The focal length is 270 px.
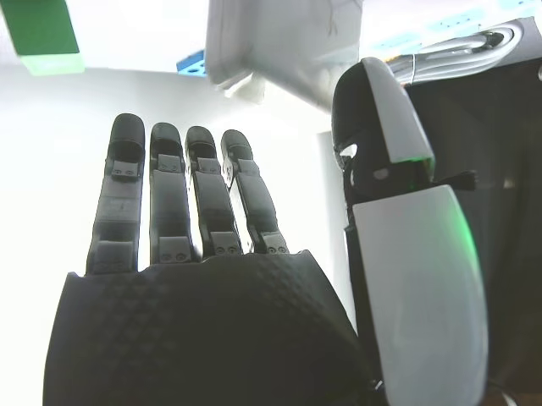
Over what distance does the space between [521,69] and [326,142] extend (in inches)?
17.93

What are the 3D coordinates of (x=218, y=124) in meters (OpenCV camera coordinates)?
(-0.082, -0.144, 0.415)

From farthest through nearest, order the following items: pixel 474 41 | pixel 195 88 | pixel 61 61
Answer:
pixel 195 88, pixel 474 41, pixel 61 61

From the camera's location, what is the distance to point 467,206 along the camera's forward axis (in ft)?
2.270

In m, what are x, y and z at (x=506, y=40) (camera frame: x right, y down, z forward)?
(0.227, -0.173, 0.243)

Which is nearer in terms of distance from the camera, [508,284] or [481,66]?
[481,66]

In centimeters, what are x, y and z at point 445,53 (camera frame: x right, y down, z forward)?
(18.1, -17.2, 26.9)

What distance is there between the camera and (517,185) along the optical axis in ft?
2.064

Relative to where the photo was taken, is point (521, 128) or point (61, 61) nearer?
point (61, 61)

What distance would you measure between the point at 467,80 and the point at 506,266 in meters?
0.496

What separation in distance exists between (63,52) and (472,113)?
77.3cm

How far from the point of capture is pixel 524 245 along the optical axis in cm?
66.6

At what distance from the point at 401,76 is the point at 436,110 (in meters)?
0.462

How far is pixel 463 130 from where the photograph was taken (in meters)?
0.635

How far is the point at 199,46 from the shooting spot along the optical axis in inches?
9.96

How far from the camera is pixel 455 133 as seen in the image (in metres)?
0.645

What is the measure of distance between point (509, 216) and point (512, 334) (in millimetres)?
375

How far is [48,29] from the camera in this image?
0.460ft

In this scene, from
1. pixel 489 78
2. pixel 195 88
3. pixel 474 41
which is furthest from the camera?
pixel 489 78

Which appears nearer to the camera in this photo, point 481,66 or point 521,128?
point 481,66

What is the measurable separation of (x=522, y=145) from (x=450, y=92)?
8.21 inches

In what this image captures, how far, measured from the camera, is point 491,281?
28.68 inches

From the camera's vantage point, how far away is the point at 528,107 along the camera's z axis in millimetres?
563
